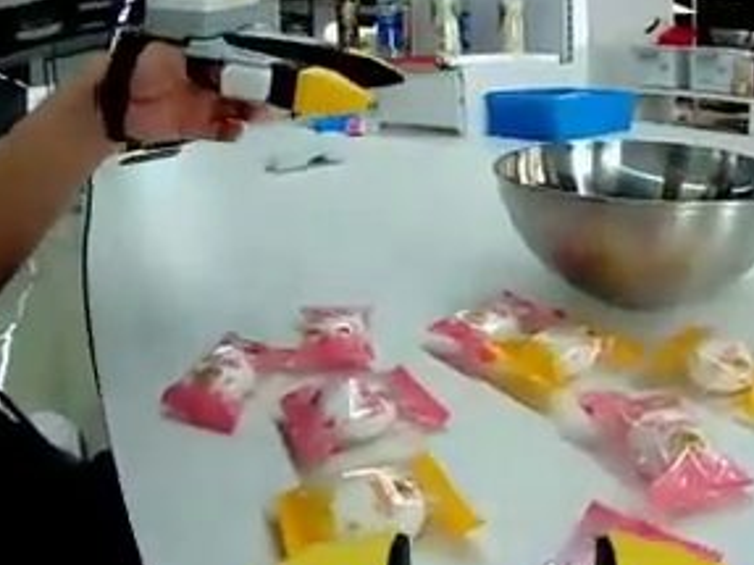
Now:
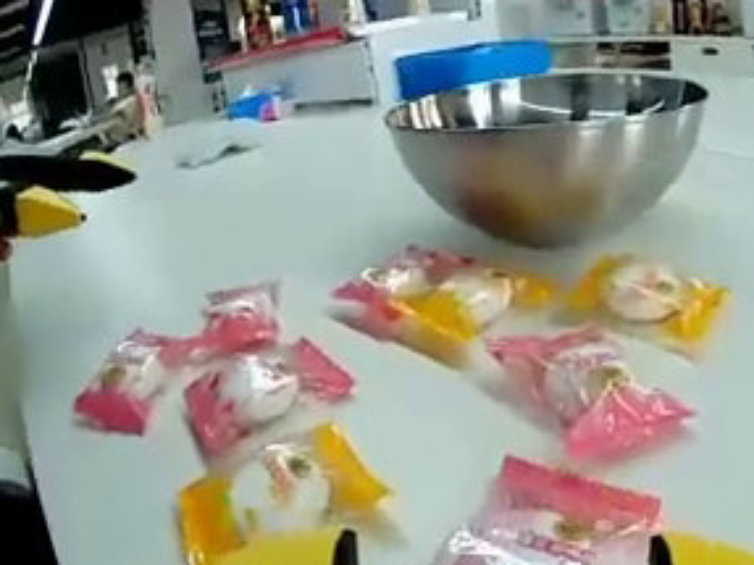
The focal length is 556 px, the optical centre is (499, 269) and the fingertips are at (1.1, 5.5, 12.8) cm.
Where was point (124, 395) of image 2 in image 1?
[217, 395]
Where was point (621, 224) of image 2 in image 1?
[704, 298]
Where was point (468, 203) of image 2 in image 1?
[565, 260]
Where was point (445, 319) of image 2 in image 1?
[537, 367]
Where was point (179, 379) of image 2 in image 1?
[271, 387]
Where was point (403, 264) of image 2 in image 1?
[499, 308]
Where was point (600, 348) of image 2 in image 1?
[679, 413]
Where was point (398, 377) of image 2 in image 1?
[490, 416]
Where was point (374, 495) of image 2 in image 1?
[468, 524]
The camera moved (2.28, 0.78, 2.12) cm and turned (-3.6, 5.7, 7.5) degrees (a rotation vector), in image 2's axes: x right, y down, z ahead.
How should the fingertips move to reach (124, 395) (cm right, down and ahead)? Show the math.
In image 1: (217, 395)
Lens distortion: too large to triangulate
Depth by eye: about 21.7 cm
Right of the camera: about -17.9 cm
Down from the camera: about 6.0 cm
From the fingertips = (right, down, depth) - fingertips = (-17.9, 6.0, 21.7) - (1.1, 5.5, 12.8) = (-19.0, 0.5, 8.9) cm
Would closing now pinch that exact spot? no
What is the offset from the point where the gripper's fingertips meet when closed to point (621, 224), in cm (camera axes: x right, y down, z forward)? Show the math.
In image 1: (704, 298)
Lens distortion: too large to triangulate
Depth by eye: about 31.2 cm
Right of the camera: about 7.0 cm
Down from the camera: about -2.6 cm
From the fingertips = (right, down, depth) - fingertips = (7.0, -2.6, 31.2) - (1.1, 5.5, 12.8) = (5.9, -8.1, 18.4) cm
Would closing now pinch that exact spot? no
